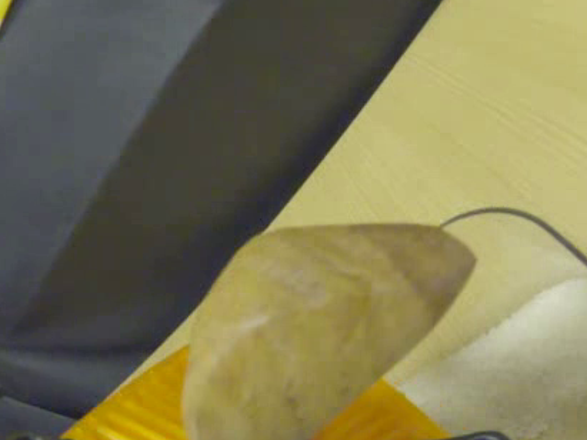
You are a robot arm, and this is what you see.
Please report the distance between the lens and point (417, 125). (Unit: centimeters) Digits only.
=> 38.1
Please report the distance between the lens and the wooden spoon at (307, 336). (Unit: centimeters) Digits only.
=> 6.3
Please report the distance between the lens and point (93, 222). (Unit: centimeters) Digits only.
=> 49.3
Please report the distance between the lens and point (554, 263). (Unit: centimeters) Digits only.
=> 23.1
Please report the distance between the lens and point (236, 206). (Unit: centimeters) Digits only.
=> 51.6
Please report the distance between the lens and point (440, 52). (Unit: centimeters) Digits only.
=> 39.2
